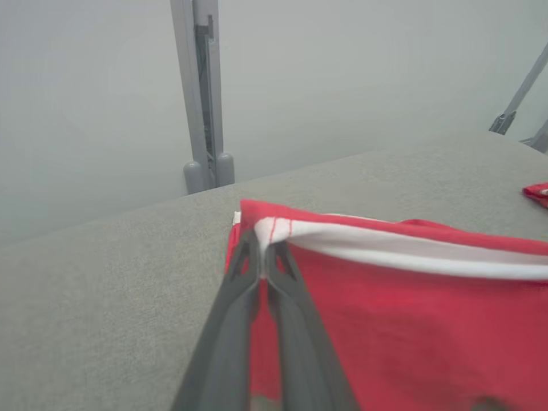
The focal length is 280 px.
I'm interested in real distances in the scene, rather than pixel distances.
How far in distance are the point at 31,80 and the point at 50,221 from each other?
0.28 m

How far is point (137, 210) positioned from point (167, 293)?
0.13 metres

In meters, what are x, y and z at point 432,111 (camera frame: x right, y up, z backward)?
(0.466, 0.276, -0.838)

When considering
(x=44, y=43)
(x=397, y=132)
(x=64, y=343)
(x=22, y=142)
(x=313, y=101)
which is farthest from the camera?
(x=397, y=132)

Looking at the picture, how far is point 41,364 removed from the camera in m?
0.19

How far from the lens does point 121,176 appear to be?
0.55 metres

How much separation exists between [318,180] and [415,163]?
16.8cm

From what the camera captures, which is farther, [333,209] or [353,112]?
[353,112]

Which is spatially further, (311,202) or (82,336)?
(311,202)

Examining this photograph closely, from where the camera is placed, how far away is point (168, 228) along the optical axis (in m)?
0.30

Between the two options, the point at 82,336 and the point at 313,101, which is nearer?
the point at 82,336

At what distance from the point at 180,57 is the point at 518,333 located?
0.56m

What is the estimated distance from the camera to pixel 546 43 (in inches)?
33.23

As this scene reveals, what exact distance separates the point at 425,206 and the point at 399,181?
0.06m

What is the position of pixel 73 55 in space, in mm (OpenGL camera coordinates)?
(-297, 223, -405)

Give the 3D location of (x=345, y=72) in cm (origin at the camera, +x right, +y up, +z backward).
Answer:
(15.6, 29.4, -63.5)

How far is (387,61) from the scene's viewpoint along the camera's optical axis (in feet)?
2.18

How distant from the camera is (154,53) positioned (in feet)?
1.49

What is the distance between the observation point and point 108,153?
0.51m

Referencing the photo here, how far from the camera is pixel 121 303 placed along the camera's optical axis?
0.23 metres

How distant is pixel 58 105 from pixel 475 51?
0.97m

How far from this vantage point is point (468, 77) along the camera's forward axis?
806 mm

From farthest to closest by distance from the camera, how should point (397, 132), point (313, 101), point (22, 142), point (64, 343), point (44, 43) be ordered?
point (397, 132) > point (313, 101) > point (22, 142) > point (44, 43) > point (64, 343)
